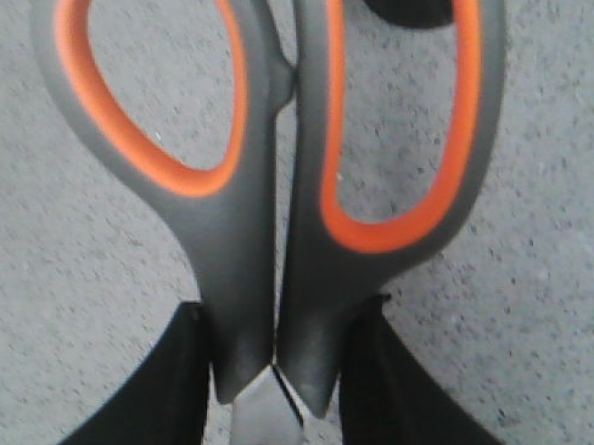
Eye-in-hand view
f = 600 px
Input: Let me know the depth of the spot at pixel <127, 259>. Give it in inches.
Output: 14.3 inches from the camera.
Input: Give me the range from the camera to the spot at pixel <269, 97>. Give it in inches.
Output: The camera is 3.9 inches from the spot at pixel <269, 97>.
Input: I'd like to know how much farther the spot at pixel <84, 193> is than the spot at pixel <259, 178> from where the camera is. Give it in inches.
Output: 10.8 inches, approximately.
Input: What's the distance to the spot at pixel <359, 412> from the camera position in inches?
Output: The spot at pixel <359, 412> sits about 3.9 inches away.
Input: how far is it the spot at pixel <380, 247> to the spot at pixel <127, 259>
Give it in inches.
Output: It comes to 11.2 inches.
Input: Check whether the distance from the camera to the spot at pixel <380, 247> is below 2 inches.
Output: No
